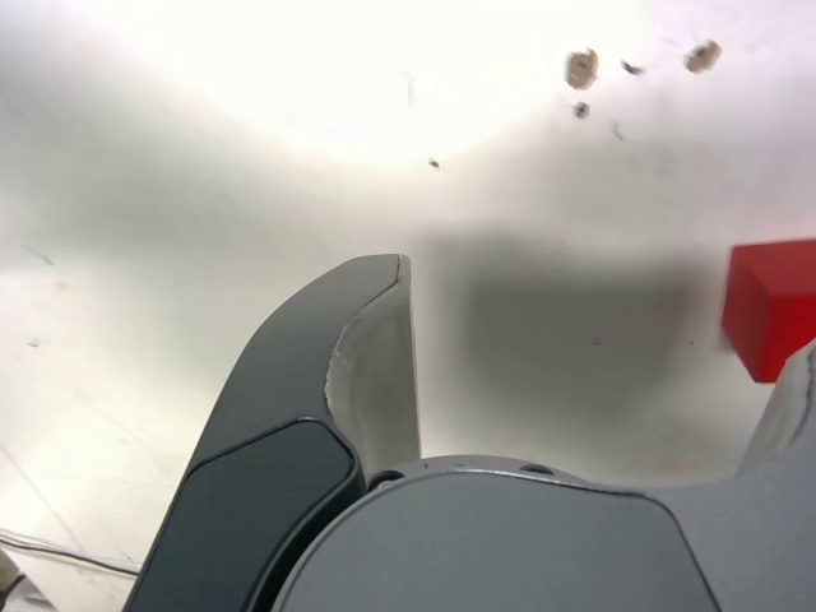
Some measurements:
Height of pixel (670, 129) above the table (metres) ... 0.000
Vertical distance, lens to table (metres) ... 0.205
